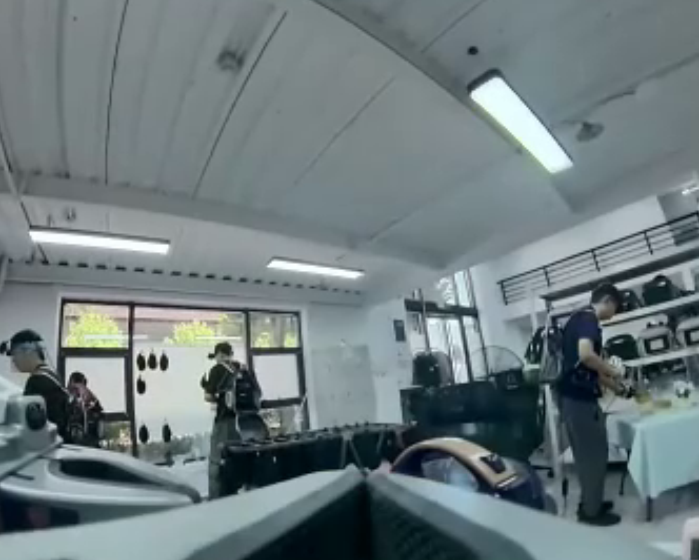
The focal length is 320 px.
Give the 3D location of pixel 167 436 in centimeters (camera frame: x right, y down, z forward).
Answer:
(-247.7, 202.8, 365.1)

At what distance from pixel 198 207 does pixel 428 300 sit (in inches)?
148.49

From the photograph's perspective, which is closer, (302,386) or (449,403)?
(449,403)

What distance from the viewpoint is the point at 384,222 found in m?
3.432

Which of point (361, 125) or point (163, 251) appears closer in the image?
point (361, 125)

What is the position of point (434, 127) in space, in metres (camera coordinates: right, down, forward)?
(0.593, -1.105, 2.158)

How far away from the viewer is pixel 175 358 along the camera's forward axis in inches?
159.70

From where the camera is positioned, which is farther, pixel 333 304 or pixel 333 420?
pixel 333 304

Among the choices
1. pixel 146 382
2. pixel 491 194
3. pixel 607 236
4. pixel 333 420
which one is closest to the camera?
pixel 491 194

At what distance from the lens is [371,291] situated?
511.3 cm

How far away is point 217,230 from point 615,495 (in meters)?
4.111

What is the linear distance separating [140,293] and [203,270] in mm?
958

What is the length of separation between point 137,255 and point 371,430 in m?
3.285

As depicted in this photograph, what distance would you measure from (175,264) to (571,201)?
15.530 ft

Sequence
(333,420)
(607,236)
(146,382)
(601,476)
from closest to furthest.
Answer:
(601,476), (146,382), (333,420), (607,236)

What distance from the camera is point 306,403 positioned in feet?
15.851

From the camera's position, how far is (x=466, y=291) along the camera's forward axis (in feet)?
18.328

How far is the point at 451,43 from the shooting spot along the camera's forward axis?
1548 mm

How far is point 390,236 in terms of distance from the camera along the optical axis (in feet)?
12.342

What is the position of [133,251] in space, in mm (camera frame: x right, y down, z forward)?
(-2469, -377, 3327)

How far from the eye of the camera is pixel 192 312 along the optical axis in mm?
4376

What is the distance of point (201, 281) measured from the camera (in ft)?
14.117

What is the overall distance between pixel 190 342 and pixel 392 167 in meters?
3.564
